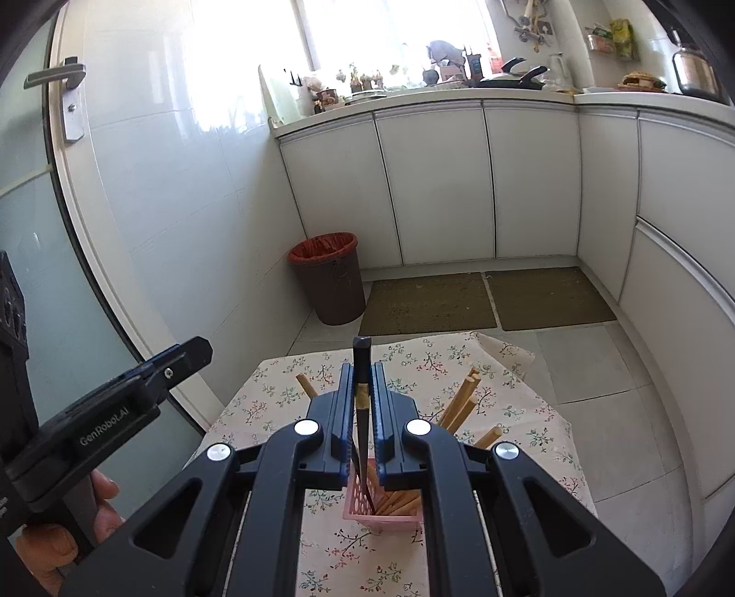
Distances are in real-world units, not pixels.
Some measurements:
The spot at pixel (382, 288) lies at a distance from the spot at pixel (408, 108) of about 764 mm.
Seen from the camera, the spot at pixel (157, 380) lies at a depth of 103 mm.
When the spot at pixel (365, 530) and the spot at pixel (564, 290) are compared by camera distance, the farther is the spot at pixel (564, 290).
